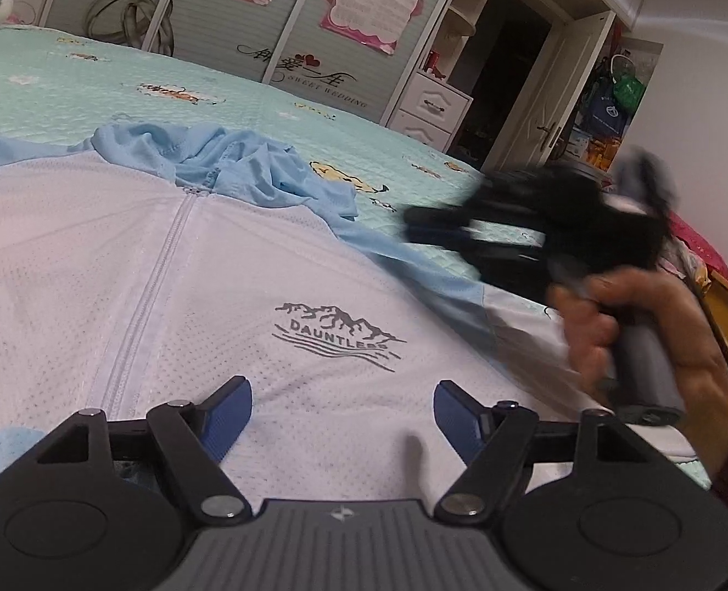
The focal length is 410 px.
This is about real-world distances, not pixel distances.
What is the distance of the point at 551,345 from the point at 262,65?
1.989 meters

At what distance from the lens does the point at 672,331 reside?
173 mm

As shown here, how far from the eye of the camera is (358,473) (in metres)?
0.131

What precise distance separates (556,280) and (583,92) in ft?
8.996

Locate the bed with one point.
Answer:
(73,81)

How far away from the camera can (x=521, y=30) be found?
9.454 ft

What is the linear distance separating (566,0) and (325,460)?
3.248 meters

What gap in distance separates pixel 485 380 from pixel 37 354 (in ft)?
0.700

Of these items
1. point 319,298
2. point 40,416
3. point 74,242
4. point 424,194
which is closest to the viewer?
point 40,416

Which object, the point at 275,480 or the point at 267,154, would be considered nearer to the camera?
the point at 275,480

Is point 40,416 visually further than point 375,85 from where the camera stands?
No

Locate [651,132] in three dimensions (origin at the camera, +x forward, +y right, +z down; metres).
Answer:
(1.823, 1.705, -0.938)

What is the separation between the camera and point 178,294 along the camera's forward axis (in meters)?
0.166

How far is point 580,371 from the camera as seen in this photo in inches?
8.00

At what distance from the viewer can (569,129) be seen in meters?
2.341

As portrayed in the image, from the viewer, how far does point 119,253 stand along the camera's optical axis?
0.168 meters

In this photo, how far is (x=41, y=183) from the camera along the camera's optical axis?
179 millimetres

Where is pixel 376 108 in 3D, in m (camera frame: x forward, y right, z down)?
(2.007, 0.074, -0.988)
